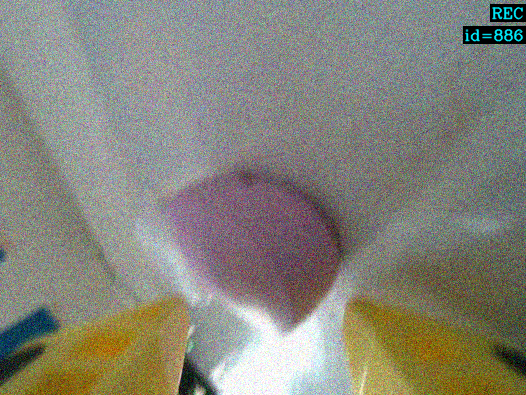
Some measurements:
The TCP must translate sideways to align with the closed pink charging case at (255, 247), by 0.3 cm left.
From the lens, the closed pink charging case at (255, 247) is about 7.5 cm away.
